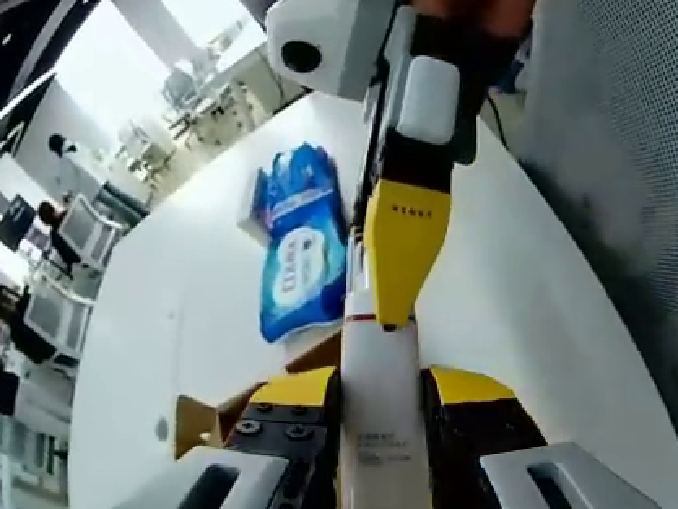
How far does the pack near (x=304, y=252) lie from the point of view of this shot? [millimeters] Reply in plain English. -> In this image, the depth of the pack near (x=304, y=252) is roughly 407 mm.
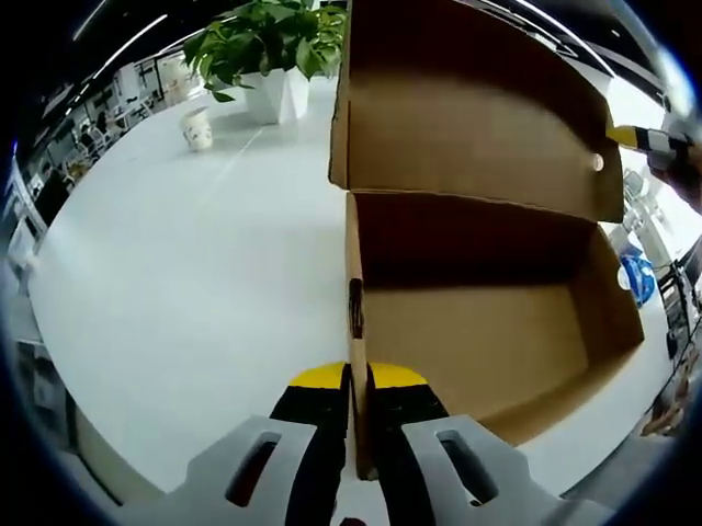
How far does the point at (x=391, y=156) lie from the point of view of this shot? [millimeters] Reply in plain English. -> In this image, the depth of the point at (x=391, y=156) is roughly 131 mm.
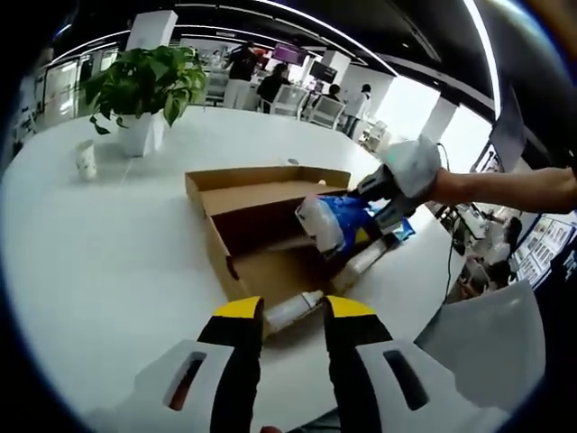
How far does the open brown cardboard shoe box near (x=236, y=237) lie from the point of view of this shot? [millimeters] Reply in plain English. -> In this image, the depth of the open brown cardboard shoe box near (x=236, y=237) is roughly 287 mm.
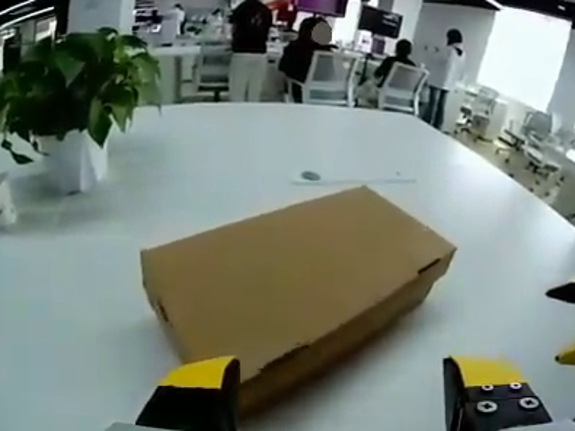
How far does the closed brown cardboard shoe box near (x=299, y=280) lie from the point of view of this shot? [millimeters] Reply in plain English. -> In this image, the depth of the closed brown cardboard shoe box near (x=299, y=280) is roughly 264 mm.
